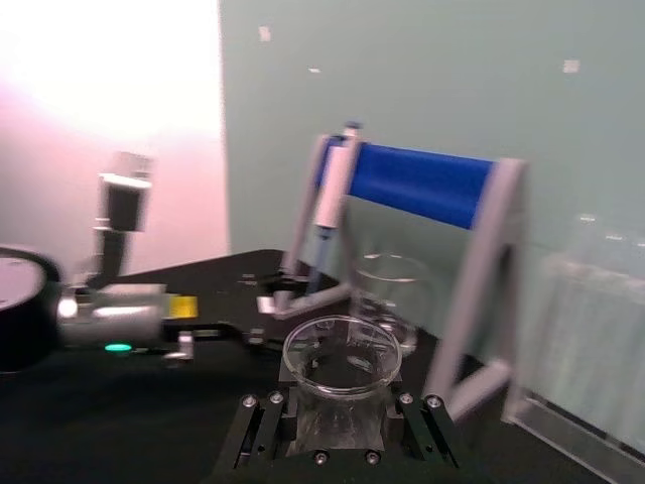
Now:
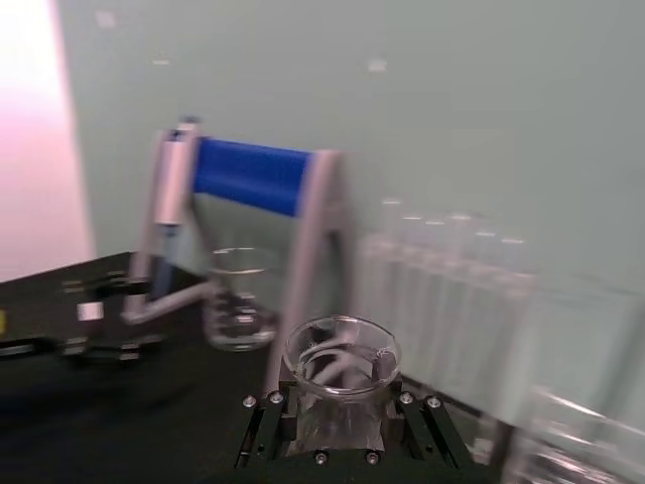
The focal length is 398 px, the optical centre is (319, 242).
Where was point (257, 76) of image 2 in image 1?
[420, 82]
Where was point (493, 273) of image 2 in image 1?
out of view
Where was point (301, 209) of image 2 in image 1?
[479, 220]
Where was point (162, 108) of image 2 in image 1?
[313, 115]
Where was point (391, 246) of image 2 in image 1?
[578, 267]
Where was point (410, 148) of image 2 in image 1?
[606, 160]
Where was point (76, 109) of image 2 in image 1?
[229, 116]
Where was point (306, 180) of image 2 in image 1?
[485, 191]
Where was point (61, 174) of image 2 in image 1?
[211, 175]
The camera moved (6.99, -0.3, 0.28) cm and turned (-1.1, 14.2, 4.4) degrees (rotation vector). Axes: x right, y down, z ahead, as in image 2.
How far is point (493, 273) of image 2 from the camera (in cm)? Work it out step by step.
In image 1: out of view, so can't triangulate
Depth: about 35.9 cm
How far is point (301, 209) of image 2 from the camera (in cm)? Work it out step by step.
In image 1: (479, 220)
Lens distortion: small
Without the rotation = (479, 220) rotated by (1.1, -14.2, -4.4) degrees = (371, 206)
Shift in x = 371 - 301 = 70 px
Pixels from centre = 371 - 319 = 52 px
Depth = (focal length * move right - pixels from centre * move ahead) / shift = (398 * 6.99 - 52 * 0.28) / 70 = (2782.02 - 14.56) / 70 = 2767.46 / 70 = 39.5 cm
